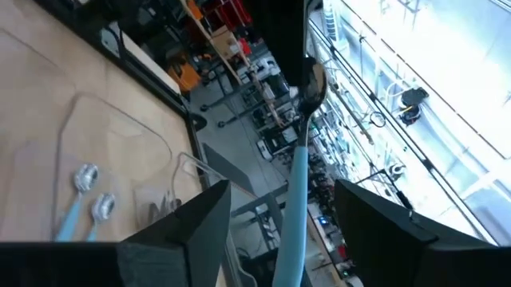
jaw alignment to the light-blue handle near (x=72, y=218) (cm; use signs: + is right and up) = -24.1, -14.1
fingertip distance (the blue handle near (x=94, y=226)) (cm) = 33.2
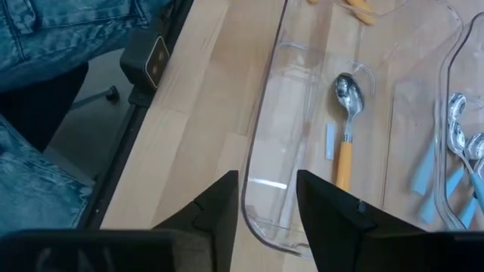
jaw alignment to the silver spoon near (x=349, y=91) (cm; positive means right and up) = 11.8, 0.2
fingertip distance (the light-blue handle near (x=422, y=174)) (cm) = 28.1
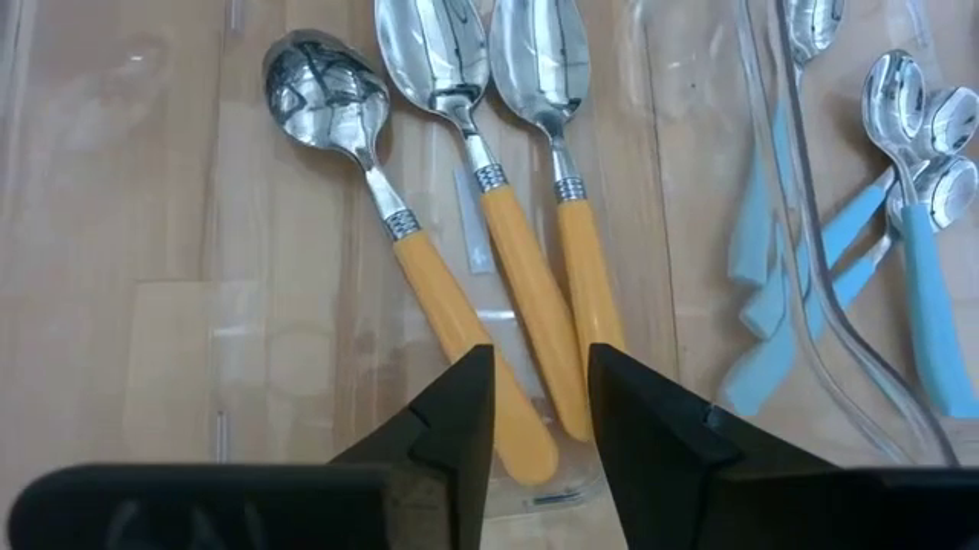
jaw alignment to the silver spoon near (x=328, y=98) (cm; positive means right and up) = -7.2, 5.3
fingertip distance (the orange plastic handle near (x=592, y=298)) (cm) = 7.5
